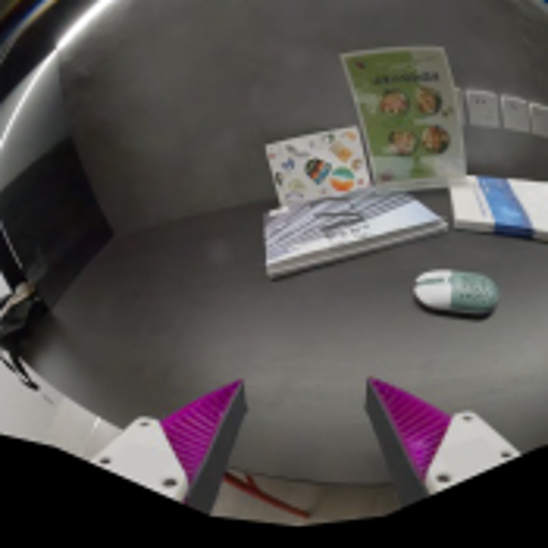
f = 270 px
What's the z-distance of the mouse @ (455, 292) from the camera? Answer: About 254 millimetres
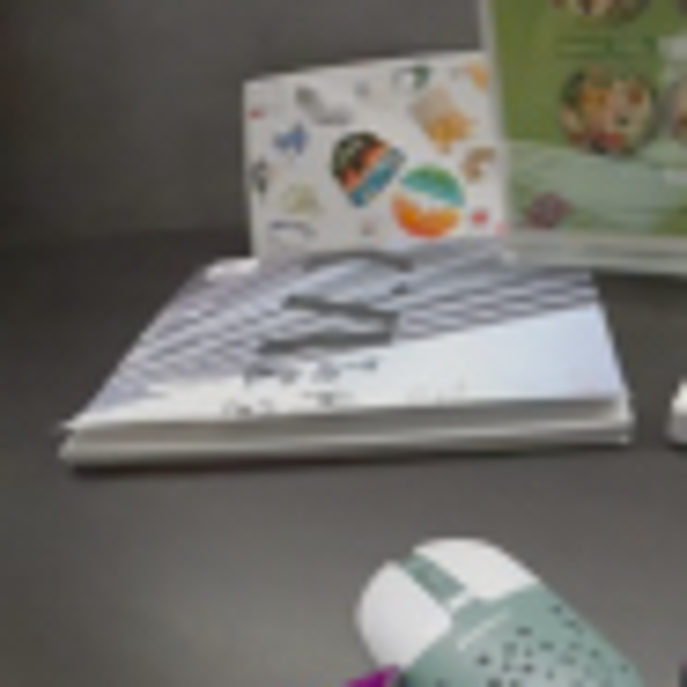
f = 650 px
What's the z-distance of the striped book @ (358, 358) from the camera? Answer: About 351 millimetres
